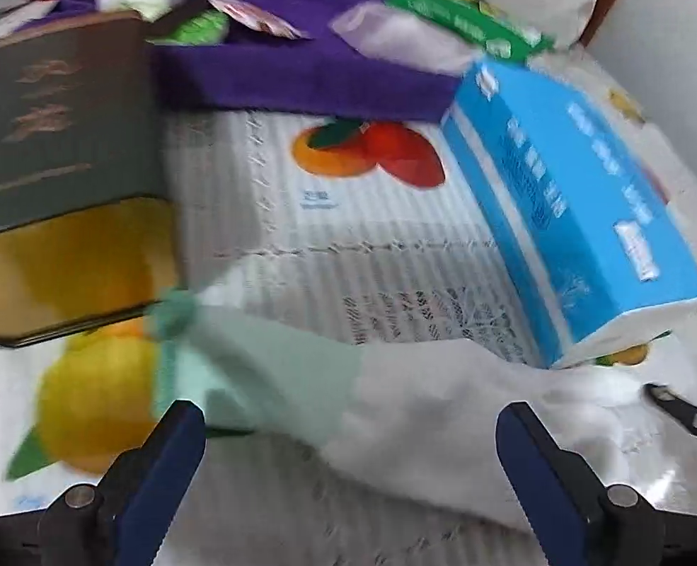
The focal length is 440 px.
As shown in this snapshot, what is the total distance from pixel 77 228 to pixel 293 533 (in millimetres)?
109

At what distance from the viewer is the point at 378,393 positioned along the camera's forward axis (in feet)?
0.443

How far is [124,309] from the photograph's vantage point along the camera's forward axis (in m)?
0.140

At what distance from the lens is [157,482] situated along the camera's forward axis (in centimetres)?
7.8

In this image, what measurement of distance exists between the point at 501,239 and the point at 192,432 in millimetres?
168

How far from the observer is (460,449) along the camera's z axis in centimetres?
13.7

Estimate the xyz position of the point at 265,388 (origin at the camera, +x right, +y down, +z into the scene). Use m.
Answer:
(-0.027, 0.034, 0.134)

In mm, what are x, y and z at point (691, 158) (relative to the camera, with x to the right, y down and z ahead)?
(505, -186, 475)

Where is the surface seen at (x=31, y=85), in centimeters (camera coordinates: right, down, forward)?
(-10.8, -6.8, 10.8)

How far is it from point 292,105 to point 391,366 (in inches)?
5.89

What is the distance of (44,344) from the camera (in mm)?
129

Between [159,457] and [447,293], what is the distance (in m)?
0.138

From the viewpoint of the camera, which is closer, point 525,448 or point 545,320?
point 525,448

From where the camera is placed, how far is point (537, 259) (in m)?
0.180

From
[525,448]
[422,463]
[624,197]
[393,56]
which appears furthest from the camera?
[393,56]

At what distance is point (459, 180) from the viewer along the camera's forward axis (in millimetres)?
231

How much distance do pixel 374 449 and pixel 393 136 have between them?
0.171m

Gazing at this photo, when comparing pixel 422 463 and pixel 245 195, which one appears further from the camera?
pixel 245 195

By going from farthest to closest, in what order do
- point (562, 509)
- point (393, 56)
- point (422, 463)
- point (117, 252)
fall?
point (393, 56) → point (422, 463) → point (117, 252) → point (562, 509)

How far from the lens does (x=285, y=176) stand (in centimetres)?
19.8

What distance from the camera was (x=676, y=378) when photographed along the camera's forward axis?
0.198 m

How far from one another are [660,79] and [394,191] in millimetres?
599

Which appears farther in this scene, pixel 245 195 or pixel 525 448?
pixel 245 195
